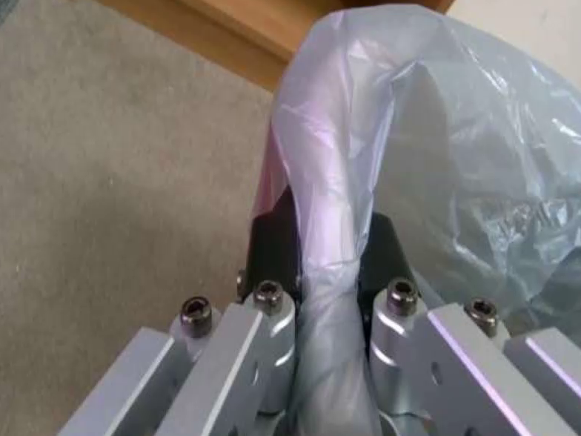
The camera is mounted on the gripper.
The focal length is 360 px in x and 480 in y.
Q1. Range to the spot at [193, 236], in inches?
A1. The camera is 15.0 in from the spot at [193, 236].

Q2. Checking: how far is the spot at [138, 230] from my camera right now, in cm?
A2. 35.8 cm from the camera.

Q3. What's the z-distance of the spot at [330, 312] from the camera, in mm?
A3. It's 102 mm away.

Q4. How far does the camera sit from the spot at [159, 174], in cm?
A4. Around 39.0 cm.

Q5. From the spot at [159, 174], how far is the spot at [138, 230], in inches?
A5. Estimated: 2.2 in.

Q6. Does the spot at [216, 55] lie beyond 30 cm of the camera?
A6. yes

